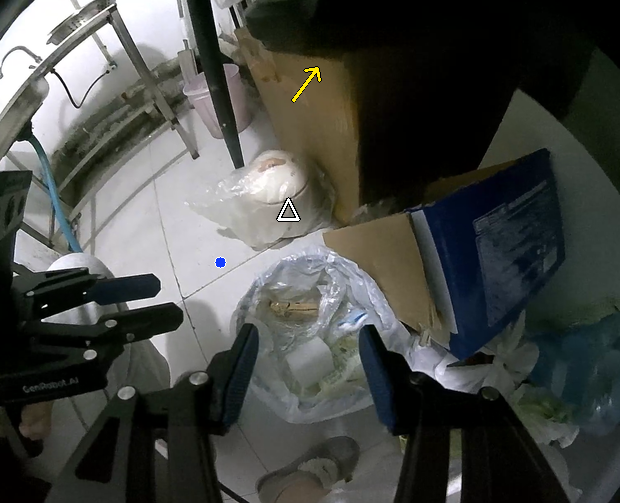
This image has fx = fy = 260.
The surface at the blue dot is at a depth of seven hundred five millimetres.
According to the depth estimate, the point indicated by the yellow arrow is two hundred eighty-nine millimetres from the camera.
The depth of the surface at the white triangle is five hundred seventy-three millimetres.
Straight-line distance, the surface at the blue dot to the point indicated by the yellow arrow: five hundred seventy-three millimetres.
